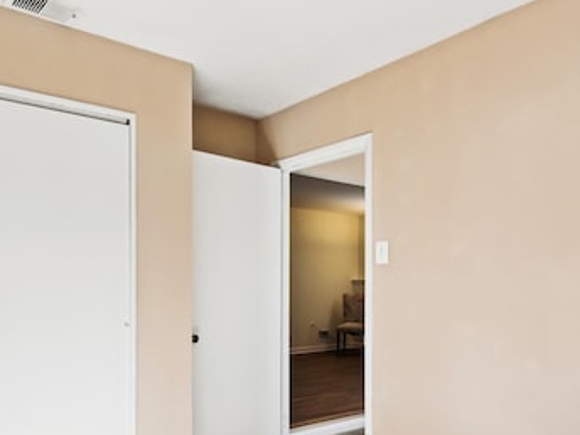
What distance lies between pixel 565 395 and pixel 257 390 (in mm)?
1916

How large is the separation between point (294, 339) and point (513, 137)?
237 inches

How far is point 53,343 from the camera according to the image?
236 centimetres

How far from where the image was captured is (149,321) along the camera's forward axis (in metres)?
2.66

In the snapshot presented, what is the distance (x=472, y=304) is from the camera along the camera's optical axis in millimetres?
2380

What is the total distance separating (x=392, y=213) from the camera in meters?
2.82

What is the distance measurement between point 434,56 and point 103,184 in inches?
70.1

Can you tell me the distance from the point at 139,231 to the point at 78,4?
3.48 ft

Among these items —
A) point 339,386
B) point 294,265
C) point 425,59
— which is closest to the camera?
point 425,59

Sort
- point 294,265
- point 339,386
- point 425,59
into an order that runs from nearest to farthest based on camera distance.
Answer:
1. point 425,59
2. point 339,386
3. point 294,265

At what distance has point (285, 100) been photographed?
3.48 meters

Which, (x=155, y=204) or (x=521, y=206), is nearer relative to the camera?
(x=521, y=206)

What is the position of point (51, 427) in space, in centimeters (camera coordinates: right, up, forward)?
(-111, -98, 231)

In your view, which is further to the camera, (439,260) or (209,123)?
(209,123)

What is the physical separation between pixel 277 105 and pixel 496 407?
232cm

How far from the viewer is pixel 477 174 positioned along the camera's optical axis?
7.98 ft

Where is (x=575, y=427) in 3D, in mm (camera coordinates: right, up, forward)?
(1144, -841, 1968)

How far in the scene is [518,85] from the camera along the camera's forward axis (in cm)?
232

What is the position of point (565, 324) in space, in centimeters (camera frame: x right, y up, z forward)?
(112, -44, 205)

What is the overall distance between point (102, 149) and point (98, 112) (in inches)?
7.2

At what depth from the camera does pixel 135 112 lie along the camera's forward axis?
274cm

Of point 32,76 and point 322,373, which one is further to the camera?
point 322,373

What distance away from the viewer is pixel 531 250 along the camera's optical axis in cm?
219
